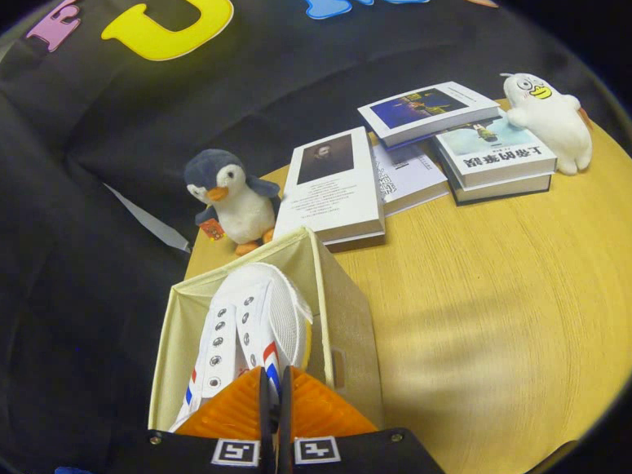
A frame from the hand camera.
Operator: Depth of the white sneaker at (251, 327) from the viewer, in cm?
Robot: 14.7
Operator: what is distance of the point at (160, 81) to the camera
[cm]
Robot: 51.6
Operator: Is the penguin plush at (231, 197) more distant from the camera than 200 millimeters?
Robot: Yes
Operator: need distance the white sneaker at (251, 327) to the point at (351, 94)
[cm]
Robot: 69.3
